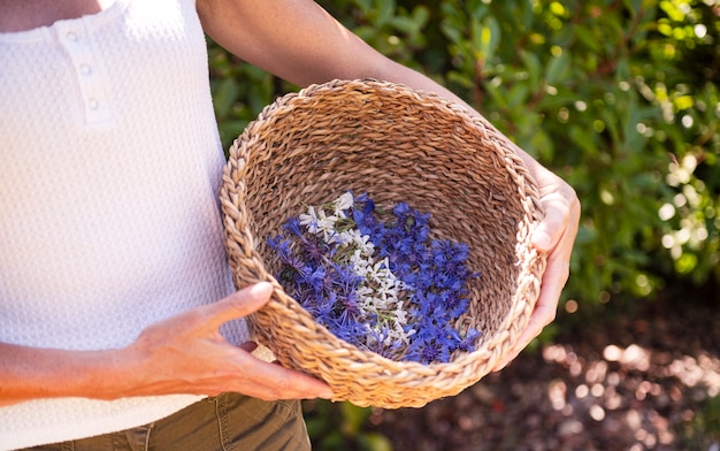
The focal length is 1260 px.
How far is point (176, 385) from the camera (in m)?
0.990
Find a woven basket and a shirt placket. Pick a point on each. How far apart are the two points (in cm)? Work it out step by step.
Woven basket: at (389, 173), depth ≈ 124.3 cm
Shirt placket: at (85, 69), depth ≈ 96.0 cm
Gap in the image plane ≈ 24.8 cm
Depth gap = 124.3 - 96.0 = 28.3 cm
Straight-line distance = √(gap in the image plane² + depth gap²) = √(24.8² + 28.3²) = 37.6 cm
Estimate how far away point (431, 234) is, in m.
1.245
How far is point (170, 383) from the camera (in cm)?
98.5
